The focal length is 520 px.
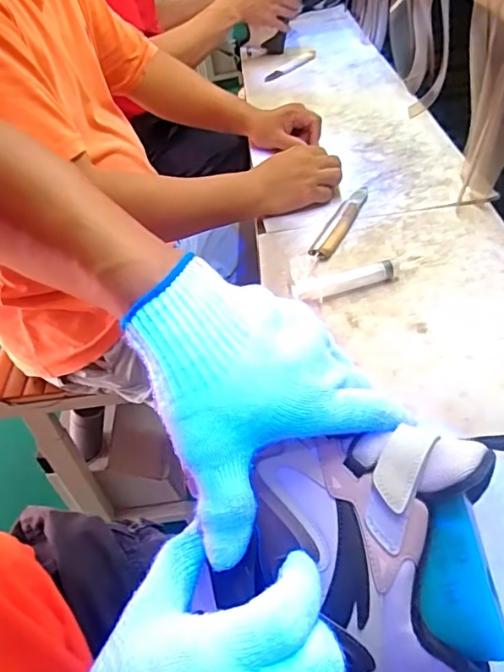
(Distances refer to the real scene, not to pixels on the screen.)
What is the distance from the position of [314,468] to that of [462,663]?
11.8 cm

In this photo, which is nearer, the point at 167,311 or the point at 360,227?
the point at 167,311

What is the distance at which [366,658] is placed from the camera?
0.877 feet

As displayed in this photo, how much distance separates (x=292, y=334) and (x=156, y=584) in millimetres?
157

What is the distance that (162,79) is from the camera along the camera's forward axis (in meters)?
0.89

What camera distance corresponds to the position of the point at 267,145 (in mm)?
866

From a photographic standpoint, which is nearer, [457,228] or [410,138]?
[457,228]

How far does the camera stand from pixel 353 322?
0.54 m

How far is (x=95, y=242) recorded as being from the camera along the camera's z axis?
290 millimetres

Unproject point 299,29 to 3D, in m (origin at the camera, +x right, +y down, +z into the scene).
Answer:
(0.132, -0.847, 1.438)

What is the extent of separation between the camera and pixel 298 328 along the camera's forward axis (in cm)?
30.7

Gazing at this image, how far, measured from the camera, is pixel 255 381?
0.28 m

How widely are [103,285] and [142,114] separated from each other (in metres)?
1.10

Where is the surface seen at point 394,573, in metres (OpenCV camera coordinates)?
(0.074, 0.123, 0.271)

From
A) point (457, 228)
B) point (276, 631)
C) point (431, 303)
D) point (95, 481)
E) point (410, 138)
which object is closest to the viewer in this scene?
point (276, 631)

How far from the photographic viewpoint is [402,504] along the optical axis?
28.1cm

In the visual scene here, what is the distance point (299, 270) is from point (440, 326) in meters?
0.16

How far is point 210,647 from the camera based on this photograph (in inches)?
9.07

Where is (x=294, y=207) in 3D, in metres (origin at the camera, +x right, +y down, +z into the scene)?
(0.058, -0.175, 0.711)

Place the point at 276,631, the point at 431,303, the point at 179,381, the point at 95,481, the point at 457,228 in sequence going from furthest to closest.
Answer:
the point at 95,481
the point at 457,228
the point at 431,303
the point at 179,381
the point at 276,631

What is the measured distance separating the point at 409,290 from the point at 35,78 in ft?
1.47

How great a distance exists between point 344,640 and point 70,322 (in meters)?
0.62

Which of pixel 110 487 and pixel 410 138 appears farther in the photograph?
pixel 110 487
